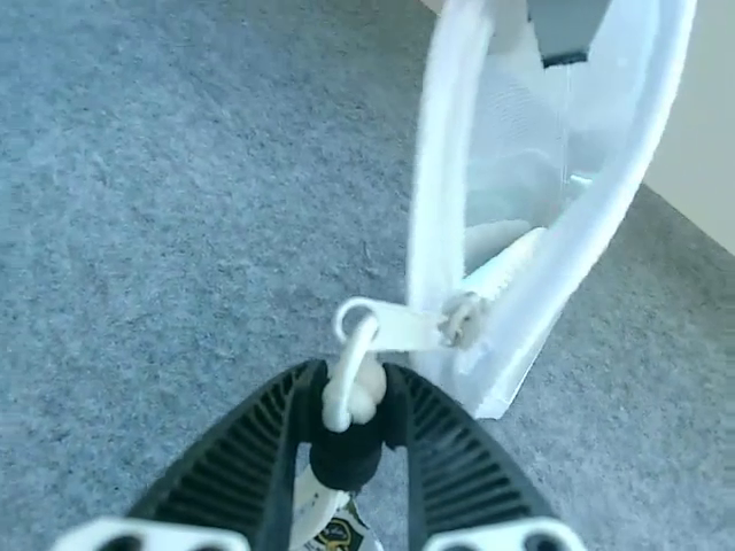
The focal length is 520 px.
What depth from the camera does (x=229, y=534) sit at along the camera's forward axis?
74 millimetres

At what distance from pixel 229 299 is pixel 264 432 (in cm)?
18.4

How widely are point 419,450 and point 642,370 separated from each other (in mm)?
282

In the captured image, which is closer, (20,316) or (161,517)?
(161,517)

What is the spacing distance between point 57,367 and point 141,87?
20.4 cm

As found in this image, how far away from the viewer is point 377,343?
4.70 inches

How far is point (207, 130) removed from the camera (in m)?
0.340

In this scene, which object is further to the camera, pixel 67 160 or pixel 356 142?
pixel 356 142

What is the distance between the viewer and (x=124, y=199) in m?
0.289

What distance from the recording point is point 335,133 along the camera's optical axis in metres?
0.377

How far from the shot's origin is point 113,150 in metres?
0.307

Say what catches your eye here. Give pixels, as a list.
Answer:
- slider [462,316]
- pouch [523,185]

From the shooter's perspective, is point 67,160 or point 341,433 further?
point 67,160

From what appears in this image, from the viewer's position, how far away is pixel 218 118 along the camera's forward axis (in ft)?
1.146

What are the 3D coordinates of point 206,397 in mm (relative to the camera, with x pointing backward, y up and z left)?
(-238, -56, 80)

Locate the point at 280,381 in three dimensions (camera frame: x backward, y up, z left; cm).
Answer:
(-11.7, -2.4, 2.3)

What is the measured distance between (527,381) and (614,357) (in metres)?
0.071

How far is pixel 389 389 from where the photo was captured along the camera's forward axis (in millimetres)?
119
